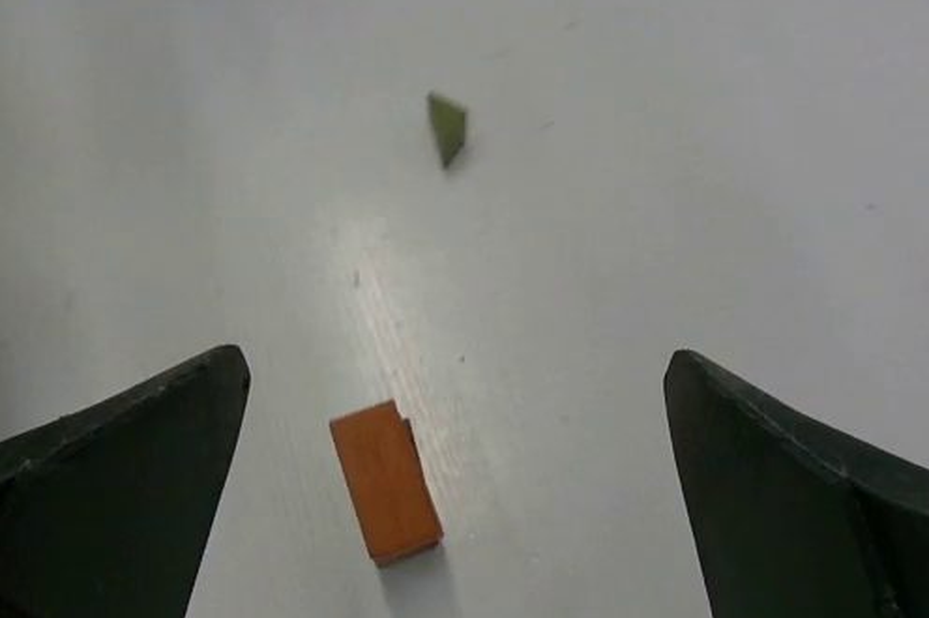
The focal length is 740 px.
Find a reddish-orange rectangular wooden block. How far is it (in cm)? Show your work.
Pixel: (375, 441)
Edges: (364, 411), (409, 554)
Apparent size = sqrt((409 - 364)**2 + (554 - 411)**2) = 150 px
Real size ~ 6.1 cm
Depth = focal length * real size / apparent size = 740 * 6.1 / 150 = 30.1 cm
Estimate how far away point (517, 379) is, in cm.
40.1
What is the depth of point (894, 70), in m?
0.498
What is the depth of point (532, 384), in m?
0.400
